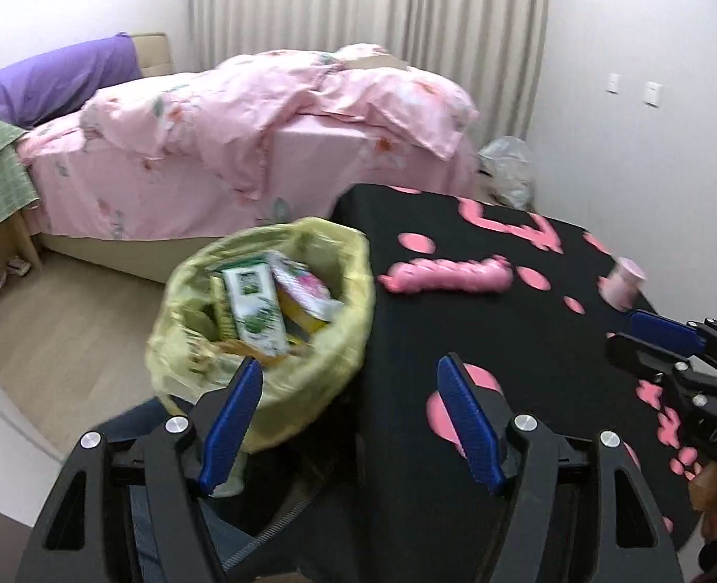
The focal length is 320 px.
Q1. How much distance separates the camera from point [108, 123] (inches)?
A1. 21.0 inches

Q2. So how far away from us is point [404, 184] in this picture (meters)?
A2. 0.590 meters

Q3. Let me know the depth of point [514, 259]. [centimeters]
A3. 40.5 centimeters

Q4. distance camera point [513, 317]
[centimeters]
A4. 31.1 centimeters

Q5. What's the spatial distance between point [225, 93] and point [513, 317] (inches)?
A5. 24.8 inches

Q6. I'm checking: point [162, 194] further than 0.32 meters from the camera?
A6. Yes

